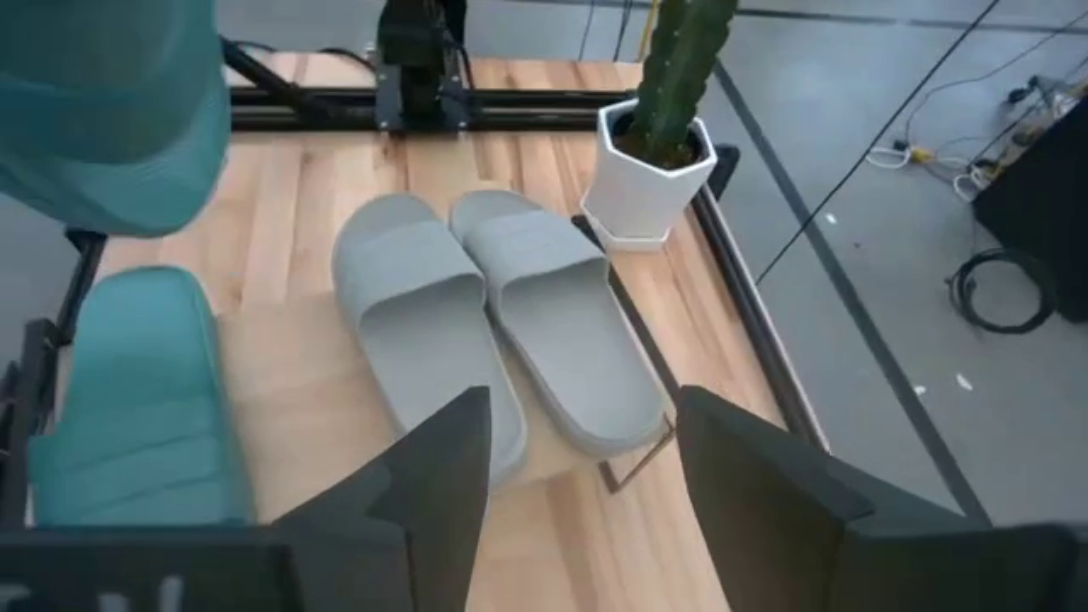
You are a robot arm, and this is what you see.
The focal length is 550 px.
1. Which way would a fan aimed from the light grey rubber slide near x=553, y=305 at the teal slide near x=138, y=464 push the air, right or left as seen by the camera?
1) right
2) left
2
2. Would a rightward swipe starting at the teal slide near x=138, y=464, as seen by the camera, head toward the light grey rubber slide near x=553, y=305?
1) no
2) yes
2
